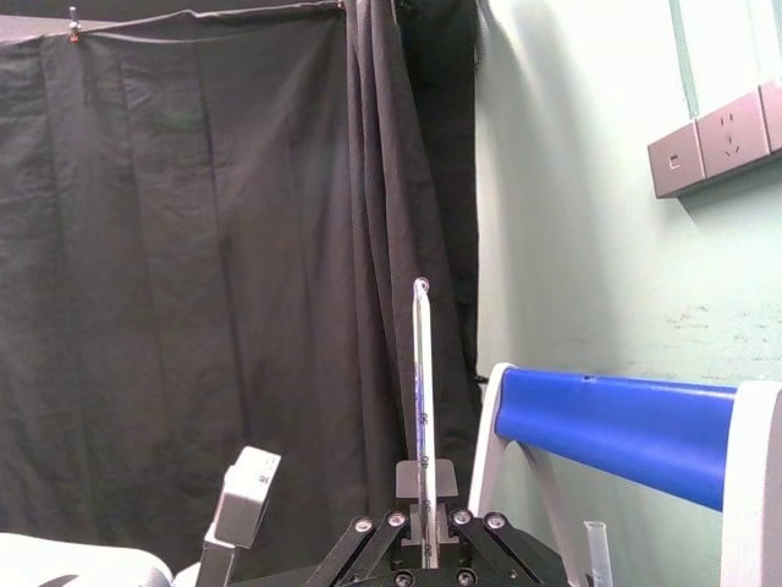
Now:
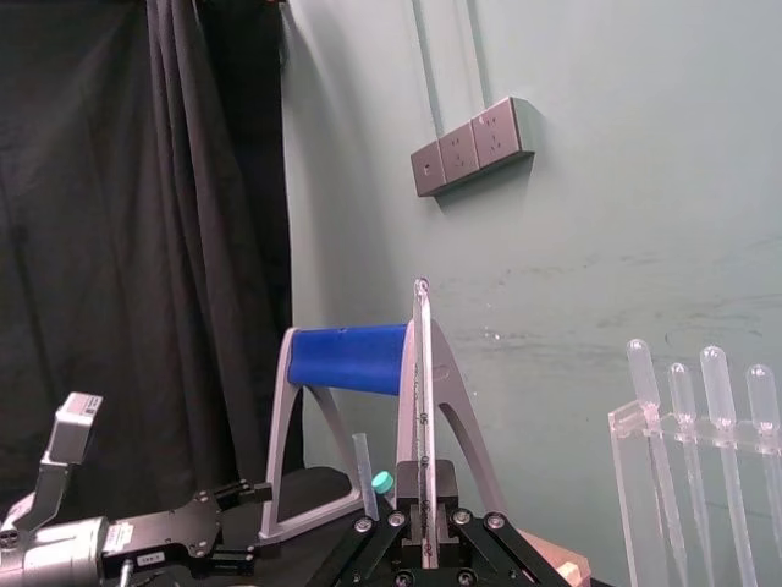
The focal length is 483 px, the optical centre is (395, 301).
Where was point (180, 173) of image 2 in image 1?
[370, 180]
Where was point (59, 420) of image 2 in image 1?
[229, 489]
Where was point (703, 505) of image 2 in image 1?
out of view
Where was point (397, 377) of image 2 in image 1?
[716, 480]
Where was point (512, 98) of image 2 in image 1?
out of view
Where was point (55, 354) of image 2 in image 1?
[248, 360]
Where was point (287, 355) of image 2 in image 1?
[496, 398]
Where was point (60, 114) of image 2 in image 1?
[266, 130]
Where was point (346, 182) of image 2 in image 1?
[549, 187]
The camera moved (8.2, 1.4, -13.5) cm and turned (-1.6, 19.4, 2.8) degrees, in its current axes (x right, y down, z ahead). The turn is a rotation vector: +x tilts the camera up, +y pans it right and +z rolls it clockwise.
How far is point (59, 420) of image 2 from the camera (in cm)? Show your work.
Match in image 1: (229, 489)
Lens distortion: small
Without the rotation = (229, 489) rotated by (1.6, -19.4, -2.8) degrees = (28, 523)
Shift in y = 523 - 420 = 103 px
Pixels from centre = 523 - 301 = 222 px
Depth = (focal length * move down - pixels from centre * move ahead) / shift = (483 * 1.4 - 222 * (-13.5)) / 103 = (676.2 - (-2997)) / 103 = 3673.2 / 103 = 35.7 cm
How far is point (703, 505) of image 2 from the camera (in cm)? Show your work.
Match in image 1: out of view, so can't triangulate
Depth: about 33.2 cm
